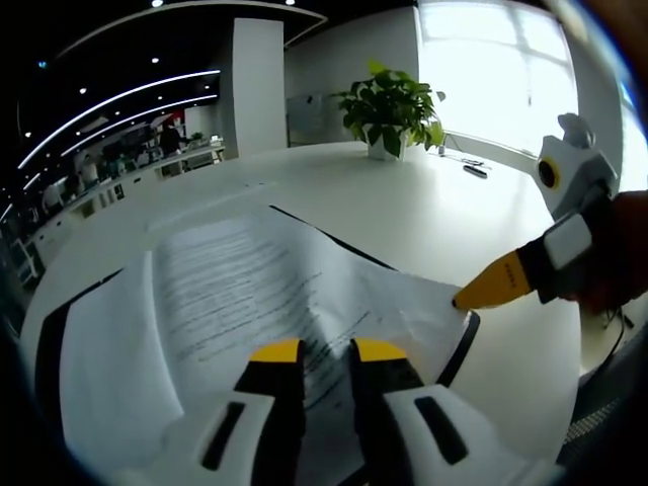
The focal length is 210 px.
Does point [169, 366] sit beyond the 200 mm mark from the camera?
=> no
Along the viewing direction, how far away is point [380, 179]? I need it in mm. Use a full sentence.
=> From the viewpoint of this photo, point [380, 179] is 456 mm away.
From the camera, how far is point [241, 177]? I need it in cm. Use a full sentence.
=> Seen from the camera, point [241, 177] lies at a depth of 53.3 cm.
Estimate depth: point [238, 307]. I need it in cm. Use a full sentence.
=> Point [238, 307] lies at roughly 14.5 cm from the camera.
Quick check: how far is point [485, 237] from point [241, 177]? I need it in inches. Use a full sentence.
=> Measured point to point, point [485, 237] and point [241, 177] are 22.4 in apart.
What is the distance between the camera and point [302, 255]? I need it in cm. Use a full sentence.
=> The distance from the camera to point [302, 255] is 20.4 cm.
